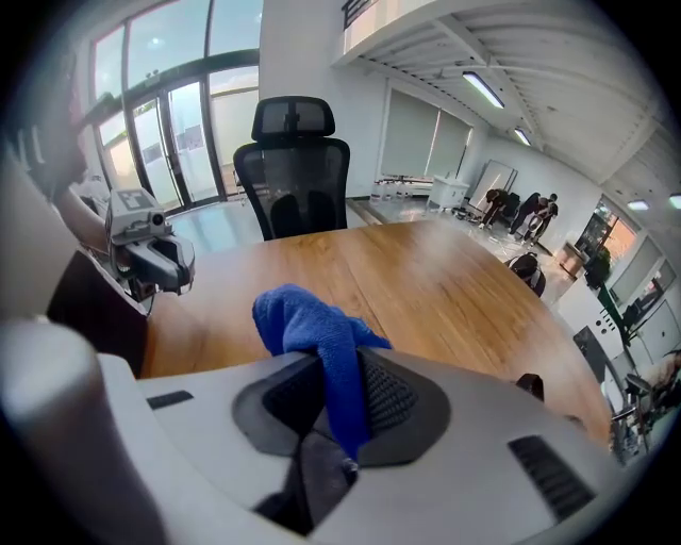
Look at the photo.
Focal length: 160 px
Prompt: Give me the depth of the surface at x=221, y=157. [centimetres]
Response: Depth: 229.2 centimetres.

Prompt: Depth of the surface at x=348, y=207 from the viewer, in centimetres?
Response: About 292.4 centimetres.

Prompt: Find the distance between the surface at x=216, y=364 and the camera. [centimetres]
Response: It's roughly 18.9 centimetres from the lens.

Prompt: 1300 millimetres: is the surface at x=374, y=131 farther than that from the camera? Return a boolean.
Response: True

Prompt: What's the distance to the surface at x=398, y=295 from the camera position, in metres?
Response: It's 0.312 metres away.

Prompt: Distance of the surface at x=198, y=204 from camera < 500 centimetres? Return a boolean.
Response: True

